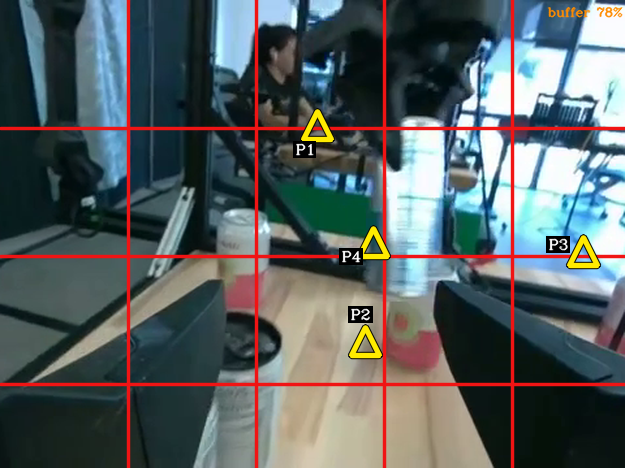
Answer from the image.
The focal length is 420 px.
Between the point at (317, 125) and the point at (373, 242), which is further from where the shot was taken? point at (317, 125)
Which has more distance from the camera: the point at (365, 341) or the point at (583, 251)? point at (583, 251)
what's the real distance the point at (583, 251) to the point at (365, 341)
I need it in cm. 359.2
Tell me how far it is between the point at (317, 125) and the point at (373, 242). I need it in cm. 160.7
